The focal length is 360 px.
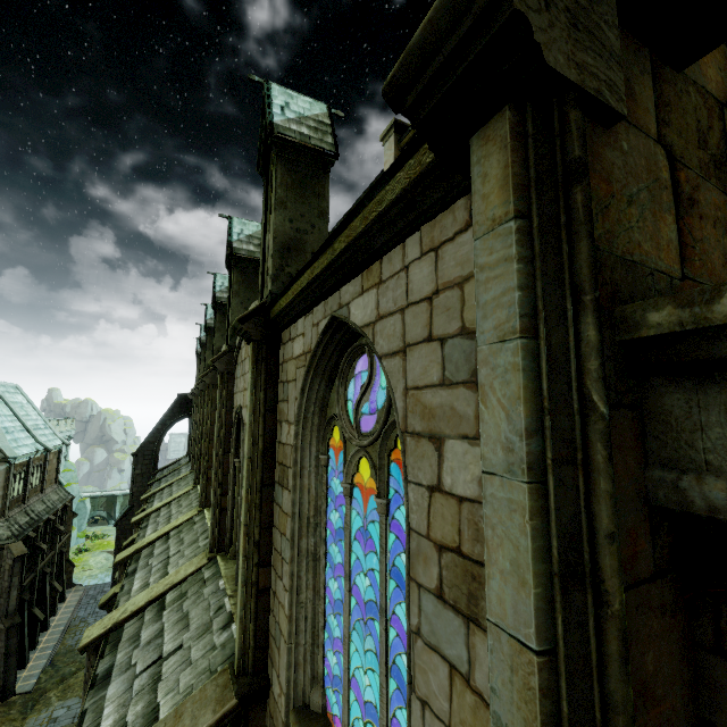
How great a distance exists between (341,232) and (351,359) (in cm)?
176

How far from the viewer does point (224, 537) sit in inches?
455

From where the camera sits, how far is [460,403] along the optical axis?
7.92ft

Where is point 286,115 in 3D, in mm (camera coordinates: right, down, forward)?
(-1553, -5028, 7363)

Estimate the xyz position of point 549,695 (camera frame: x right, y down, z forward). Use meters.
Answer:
(0.64, 1.15, 1.26)

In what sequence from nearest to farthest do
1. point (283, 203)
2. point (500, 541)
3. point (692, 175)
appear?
point (500, 541) → point (692, 175) → point (283, 203)

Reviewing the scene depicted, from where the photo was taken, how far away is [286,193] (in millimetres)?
6992

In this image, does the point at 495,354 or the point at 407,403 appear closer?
the point at 495,354

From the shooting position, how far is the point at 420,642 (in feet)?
8.62

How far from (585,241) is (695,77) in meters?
1.95

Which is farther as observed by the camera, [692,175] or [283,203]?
[283,203]

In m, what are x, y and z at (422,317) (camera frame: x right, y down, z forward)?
(0.46, -0.36, 2.87)

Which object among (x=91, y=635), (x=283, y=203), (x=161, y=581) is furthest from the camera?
(x=161, y=581)

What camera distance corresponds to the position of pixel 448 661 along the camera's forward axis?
238 cm

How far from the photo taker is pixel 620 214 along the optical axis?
1657 mm

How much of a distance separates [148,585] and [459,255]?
14.2 meters

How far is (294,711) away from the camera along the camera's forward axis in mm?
5109

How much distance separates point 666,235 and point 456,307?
3.78 ft

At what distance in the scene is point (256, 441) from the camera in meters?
6.62

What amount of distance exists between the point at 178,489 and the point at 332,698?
22.1 meters

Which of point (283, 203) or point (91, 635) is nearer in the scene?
point (283, 203)

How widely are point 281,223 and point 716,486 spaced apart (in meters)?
6.97

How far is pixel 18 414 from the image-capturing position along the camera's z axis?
103ft
